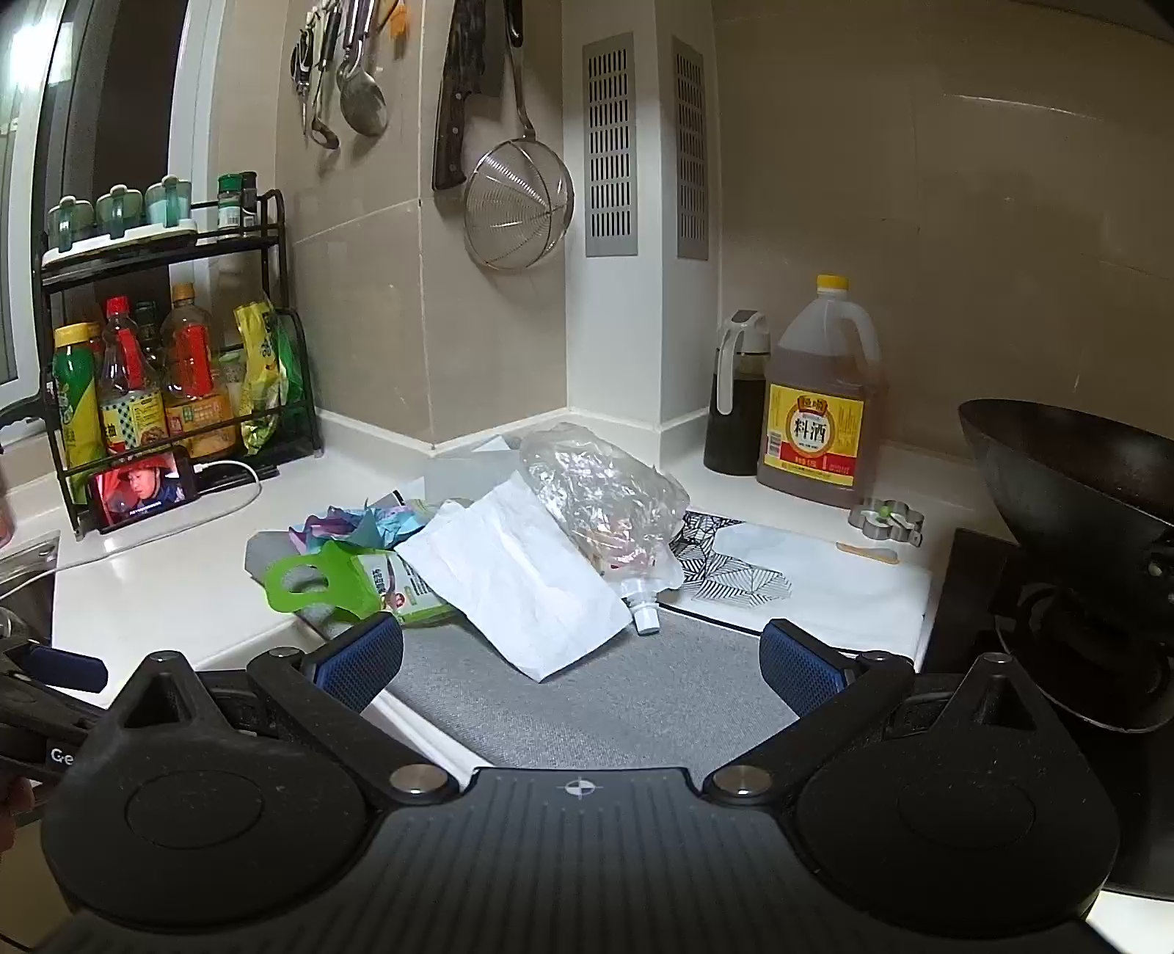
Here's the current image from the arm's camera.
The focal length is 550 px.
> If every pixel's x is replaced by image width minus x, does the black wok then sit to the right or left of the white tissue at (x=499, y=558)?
left
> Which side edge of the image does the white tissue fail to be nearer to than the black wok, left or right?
right
